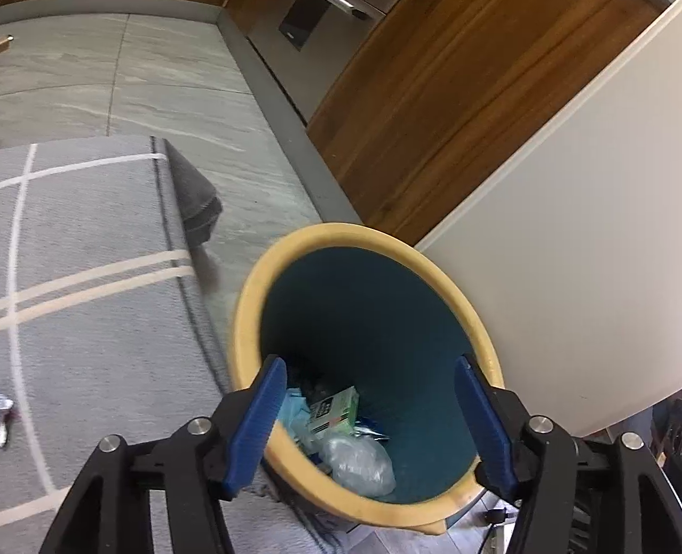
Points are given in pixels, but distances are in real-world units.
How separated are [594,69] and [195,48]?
47.63 inches

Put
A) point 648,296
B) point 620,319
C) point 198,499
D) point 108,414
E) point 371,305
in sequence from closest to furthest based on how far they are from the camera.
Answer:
point 198,499 → point 108,414 → point 648,296 → point 620,319 → point 371,305

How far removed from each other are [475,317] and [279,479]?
24.8 centimetres

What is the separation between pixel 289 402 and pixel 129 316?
213 mm

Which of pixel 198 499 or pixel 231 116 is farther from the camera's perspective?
pixel 231 116

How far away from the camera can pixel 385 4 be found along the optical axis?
0.477 meters

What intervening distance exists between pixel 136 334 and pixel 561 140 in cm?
38.9

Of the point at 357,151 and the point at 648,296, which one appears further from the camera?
the point at 357,151

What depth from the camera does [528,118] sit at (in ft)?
1.164

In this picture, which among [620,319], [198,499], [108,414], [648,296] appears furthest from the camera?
[620,319]

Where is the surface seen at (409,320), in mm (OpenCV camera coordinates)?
(76, 48, 356)

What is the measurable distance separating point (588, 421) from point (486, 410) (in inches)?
12.06

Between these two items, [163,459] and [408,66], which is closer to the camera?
[163,459]

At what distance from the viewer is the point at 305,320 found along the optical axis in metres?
0.361

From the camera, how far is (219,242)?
0.537 m

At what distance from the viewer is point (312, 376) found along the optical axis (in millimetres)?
453

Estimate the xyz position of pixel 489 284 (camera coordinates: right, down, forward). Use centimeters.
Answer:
(16.1, 0.8, 33.2)

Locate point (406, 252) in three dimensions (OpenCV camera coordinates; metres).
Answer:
(0.066, -0.024, 0.323)

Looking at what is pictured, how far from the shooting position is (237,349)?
0.580 ft

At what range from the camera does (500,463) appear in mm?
65

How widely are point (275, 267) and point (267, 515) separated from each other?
16.4 cm

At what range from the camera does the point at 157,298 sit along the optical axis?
7.80 inches

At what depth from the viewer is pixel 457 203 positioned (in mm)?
460
